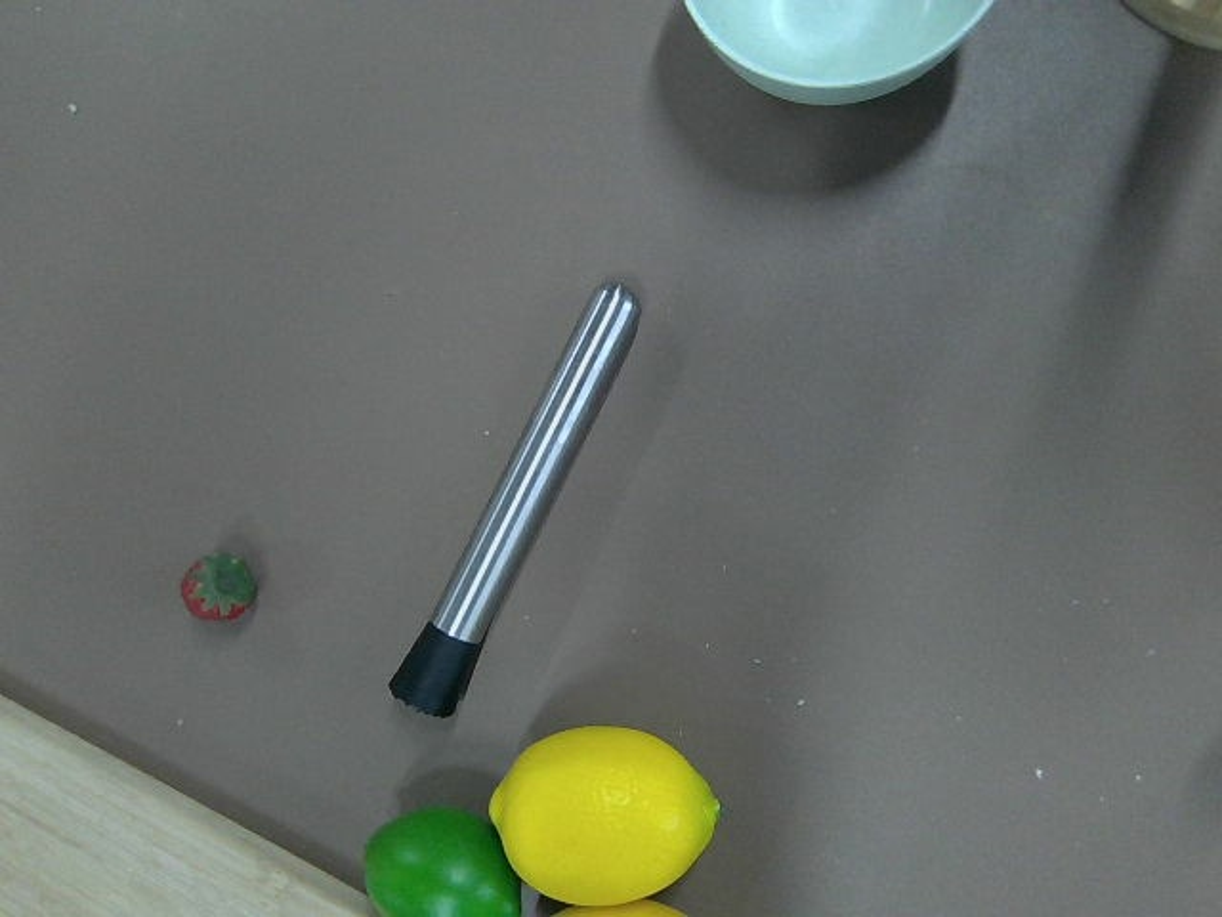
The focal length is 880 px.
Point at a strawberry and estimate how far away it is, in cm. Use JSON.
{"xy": [218, 583], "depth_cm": 41.1}
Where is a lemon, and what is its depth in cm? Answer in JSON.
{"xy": [600, 810], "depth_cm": 33.5}
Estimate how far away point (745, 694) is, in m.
0.38
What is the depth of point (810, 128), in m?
0.40
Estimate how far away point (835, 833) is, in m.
0.37
